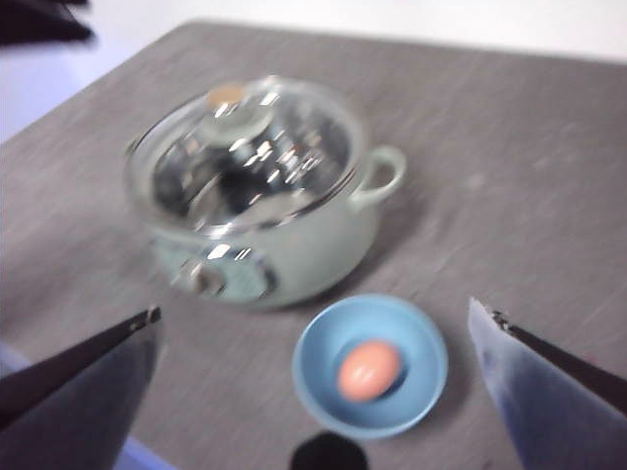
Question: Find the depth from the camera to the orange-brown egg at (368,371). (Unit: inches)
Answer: 14.6

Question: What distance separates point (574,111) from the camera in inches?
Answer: 23.7

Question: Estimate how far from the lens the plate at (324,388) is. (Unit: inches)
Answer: 15.1

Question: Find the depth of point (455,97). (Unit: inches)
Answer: 26.3

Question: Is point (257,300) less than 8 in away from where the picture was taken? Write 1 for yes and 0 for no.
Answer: 0

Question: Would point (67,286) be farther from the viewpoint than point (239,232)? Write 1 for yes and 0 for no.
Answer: 1

